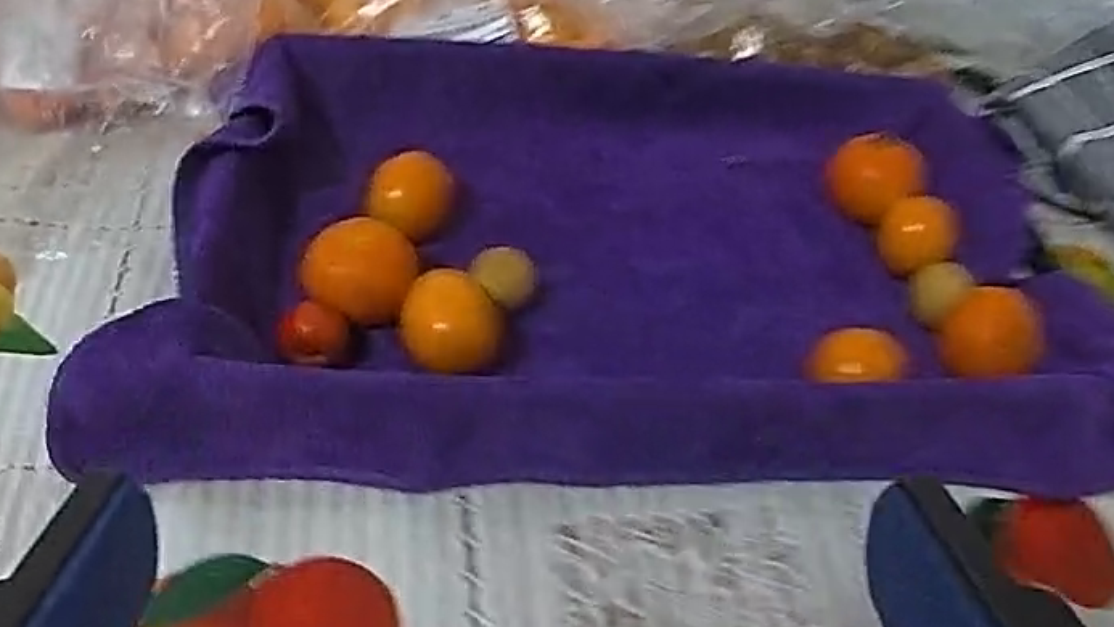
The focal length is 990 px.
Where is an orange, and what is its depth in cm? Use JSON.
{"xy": [364, 264], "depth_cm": 33.1}
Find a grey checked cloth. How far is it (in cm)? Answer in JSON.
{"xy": [1077, 126], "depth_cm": 44.6}
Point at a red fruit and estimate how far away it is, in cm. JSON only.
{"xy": [309, 336], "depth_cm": 31.3}
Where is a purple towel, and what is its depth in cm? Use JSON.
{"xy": [675, 221], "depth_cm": 40.5}
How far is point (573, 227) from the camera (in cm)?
39.6
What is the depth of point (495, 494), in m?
0.297
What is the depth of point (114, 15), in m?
0.412
